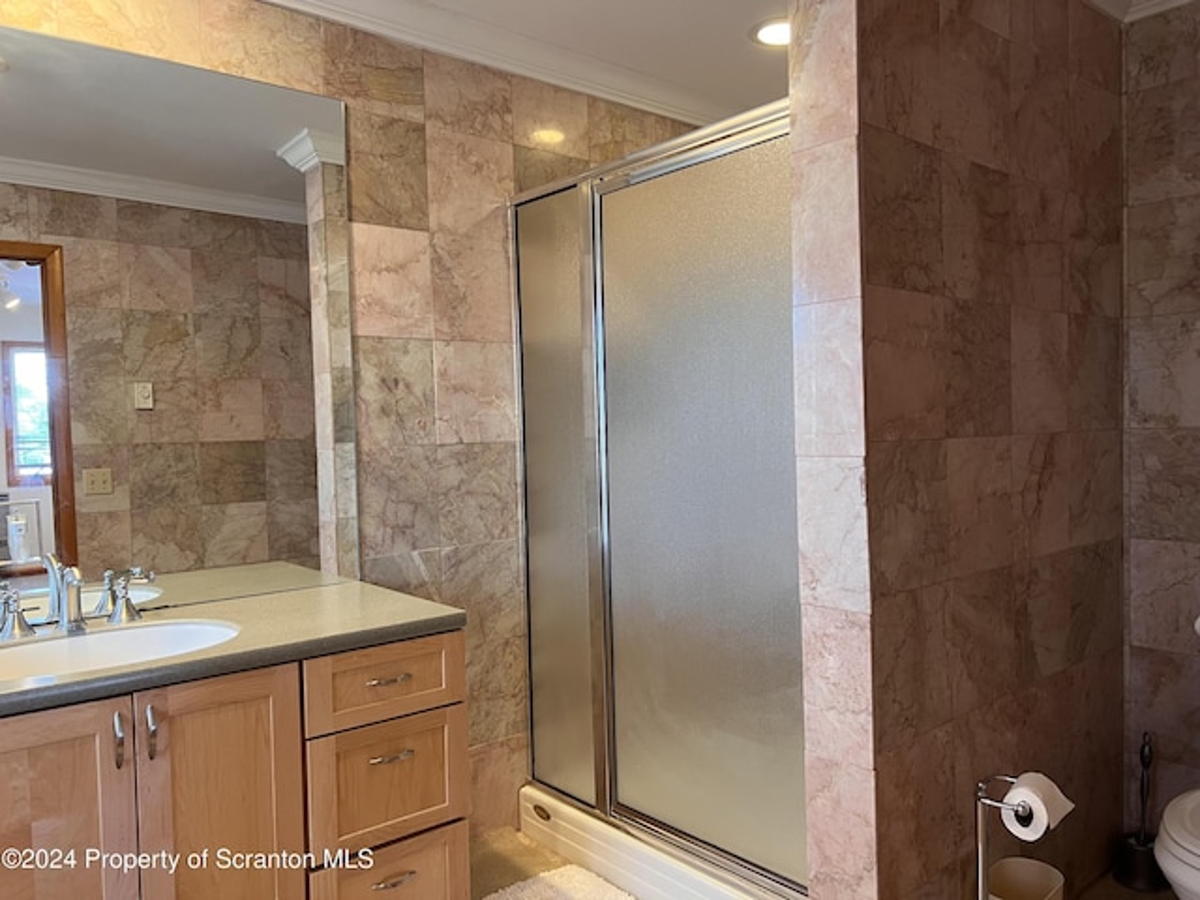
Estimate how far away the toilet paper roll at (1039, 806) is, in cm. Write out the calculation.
Opposite edges: (1055, 783), (1008, 831)
Real size ≈ 12.8 cm
Size in pixels = √((1055 − 1008)² + (831 − 783)²) = 67 px
Focal length ≈ 870 px
Distance from the camera = focal length × real size ÷ size in pixels = 870 × 12.8 ÷ 67 = 166.2 cm
